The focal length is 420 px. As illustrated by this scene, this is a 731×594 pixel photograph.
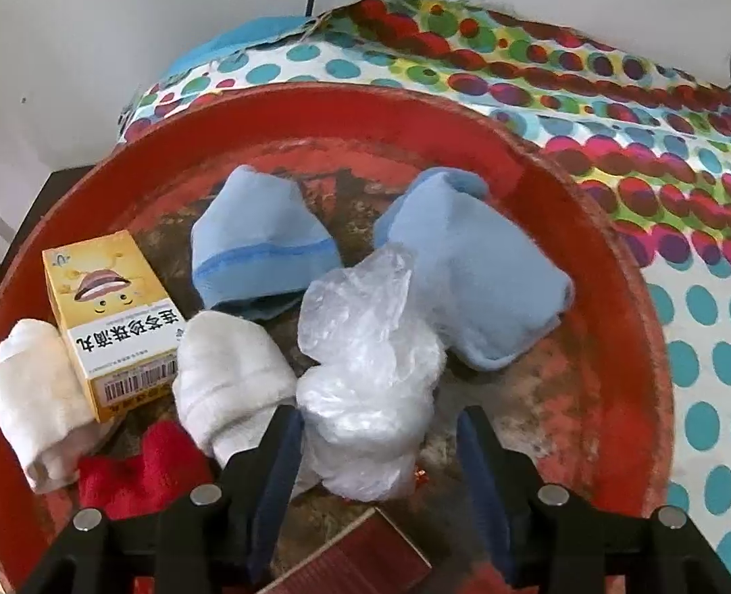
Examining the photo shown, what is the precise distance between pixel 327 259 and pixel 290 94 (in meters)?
0.111

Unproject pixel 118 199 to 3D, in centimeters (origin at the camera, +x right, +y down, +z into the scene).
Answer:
(-15.4, -6.1, 22.0)

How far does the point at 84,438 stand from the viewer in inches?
5.60

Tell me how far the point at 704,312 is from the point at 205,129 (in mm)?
308

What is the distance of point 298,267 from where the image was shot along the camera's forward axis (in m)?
0.173

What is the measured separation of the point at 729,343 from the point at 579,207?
0.121m

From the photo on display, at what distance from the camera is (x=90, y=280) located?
0.513ft

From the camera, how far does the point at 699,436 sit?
140mm

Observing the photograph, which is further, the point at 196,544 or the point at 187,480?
the point at 187,480

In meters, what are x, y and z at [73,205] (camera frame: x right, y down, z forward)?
(-0.175, -0.055, 0.199)

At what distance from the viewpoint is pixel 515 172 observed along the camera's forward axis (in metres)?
0.188

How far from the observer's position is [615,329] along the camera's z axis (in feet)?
0.490

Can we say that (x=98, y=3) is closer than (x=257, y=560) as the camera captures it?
No

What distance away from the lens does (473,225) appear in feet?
0.474

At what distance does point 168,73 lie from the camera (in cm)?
28.5

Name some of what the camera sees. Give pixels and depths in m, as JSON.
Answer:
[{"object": "white sock", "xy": [231, 382], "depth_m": 0.132}, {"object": "yellow box", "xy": [116, 324], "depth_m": 0.148}, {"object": "crumpled plastic bag", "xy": [369, 378], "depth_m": 0.121}, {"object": "red tray", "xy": [623, 378], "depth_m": 0.141}]

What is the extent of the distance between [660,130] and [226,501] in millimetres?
339

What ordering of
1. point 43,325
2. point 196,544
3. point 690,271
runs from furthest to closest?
point 690,271, point 43,325, point 196,544
